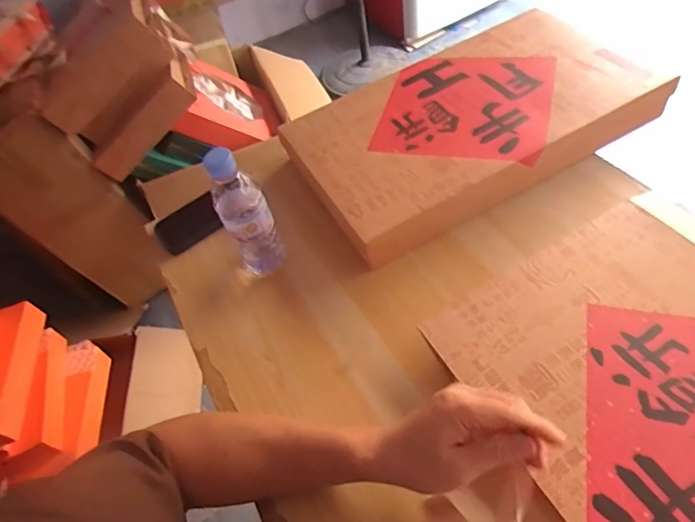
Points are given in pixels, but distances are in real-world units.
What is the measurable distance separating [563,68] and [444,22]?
2.113 m

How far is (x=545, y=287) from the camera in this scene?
20.58 inches

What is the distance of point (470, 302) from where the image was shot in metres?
0.525

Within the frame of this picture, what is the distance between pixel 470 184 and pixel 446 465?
1.117 ft

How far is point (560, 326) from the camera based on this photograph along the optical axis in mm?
494

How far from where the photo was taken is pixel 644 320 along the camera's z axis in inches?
19.06

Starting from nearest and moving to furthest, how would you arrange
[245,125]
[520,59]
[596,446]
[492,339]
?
[596,446], [492,339], [520,59], [245,125]

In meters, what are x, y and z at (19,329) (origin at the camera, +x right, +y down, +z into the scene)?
(-0.794, 0.167, 1.151)

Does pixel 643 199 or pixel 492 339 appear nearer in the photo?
pixel 492 339

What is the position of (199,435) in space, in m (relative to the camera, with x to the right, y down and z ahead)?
(-0.138, 0.162, 0.442)

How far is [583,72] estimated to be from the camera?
2.196 feet

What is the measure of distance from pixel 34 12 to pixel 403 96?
1300 millimetres

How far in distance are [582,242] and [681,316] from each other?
123 millimetres

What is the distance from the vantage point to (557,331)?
491 mm

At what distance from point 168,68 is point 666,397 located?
1223 millimetres

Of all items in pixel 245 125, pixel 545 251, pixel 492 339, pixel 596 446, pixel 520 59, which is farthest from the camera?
pixel 245 125

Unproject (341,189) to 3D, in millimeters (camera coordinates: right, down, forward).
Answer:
(-8, -94, 635)

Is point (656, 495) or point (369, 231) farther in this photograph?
point (369, 231)

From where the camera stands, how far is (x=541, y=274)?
1.749 feet

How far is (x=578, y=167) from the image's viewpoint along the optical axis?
655 mm

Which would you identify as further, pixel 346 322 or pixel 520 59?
pixel 520 59

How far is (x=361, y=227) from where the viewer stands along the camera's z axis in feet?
1.890

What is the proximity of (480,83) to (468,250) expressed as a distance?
11.41 inches
